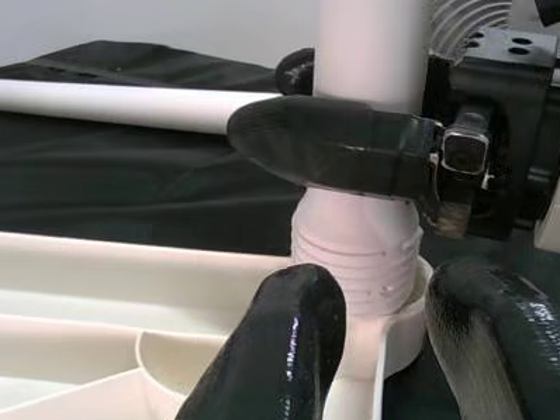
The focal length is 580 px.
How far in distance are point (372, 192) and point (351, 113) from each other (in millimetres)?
23

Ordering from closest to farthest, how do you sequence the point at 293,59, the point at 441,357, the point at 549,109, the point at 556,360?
the point at 556,360, the point at 441,357, the point at 549,109, the point at 293,59

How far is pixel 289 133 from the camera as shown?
0.546ft

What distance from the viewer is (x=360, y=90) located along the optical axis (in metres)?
0.170

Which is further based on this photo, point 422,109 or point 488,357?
point 422,109

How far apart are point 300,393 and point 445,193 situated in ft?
0.346

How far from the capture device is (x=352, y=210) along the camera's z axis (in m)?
0.190

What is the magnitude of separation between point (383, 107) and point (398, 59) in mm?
14

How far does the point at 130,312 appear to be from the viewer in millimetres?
243

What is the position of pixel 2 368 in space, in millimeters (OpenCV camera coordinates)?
(-104, 60, 222)

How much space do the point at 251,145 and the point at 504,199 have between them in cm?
7.7

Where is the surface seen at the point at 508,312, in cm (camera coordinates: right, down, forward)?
(2.9, 1.3, 7.0)

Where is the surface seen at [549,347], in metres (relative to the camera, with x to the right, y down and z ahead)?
(0.031, 0.016, 0.063)

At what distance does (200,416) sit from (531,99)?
0.123 m

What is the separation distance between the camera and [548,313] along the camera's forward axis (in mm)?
69

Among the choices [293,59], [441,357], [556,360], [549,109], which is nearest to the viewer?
[556,360]

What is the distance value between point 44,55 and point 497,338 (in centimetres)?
64.1

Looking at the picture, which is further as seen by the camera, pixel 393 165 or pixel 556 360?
pixel 393 165

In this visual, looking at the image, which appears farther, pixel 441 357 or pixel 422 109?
pixel 422 109

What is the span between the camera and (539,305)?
7.1 cm

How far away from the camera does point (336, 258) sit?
0.650ft

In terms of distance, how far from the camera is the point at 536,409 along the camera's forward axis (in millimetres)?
57

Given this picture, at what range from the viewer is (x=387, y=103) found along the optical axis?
0.170 meters
